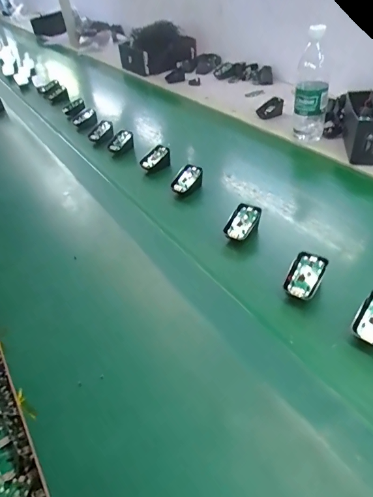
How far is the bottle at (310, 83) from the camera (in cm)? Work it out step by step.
Opposite edges: (315, 24), (308, 141)
Physical size ~ 24.3 cm
Apparent size = sqrt((315 - 308)**2 + (141 - 24)**2) = 117 px
Focal length ~ 380 px
Depth = focal length * physical size / apparent size = 380 * 24.3 / 117 = 78.9 cm
